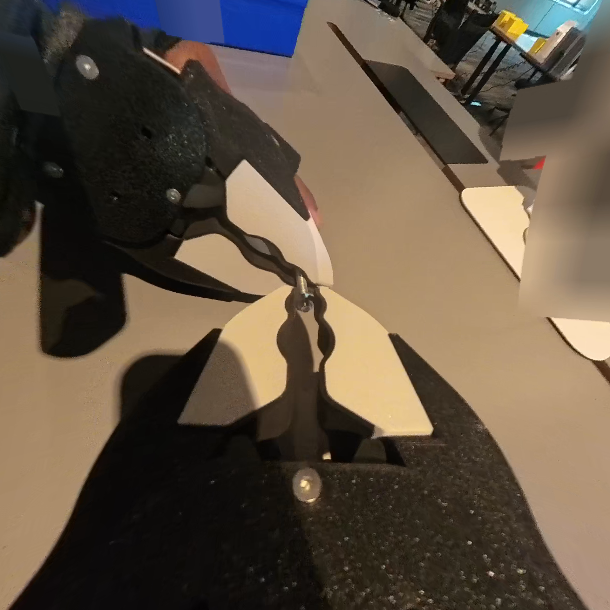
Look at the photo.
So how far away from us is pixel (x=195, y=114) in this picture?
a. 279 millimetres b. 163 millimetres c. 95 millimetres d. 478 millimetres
c

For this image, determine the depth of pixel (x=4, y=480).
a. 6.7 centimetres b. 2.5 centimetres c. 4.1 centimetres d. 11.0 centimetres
d

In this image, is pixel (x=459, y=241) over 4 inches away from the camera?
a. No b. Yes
b

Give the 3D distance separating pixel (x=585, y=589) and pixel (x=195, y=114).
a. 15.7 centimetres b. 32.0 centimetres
b

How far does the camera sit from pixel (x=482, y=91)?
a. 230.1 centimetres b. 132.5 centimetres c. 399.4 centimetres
c

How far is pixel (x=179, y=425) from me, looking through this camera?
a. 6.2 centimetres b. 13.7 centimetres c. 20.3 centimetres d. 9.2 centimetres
a

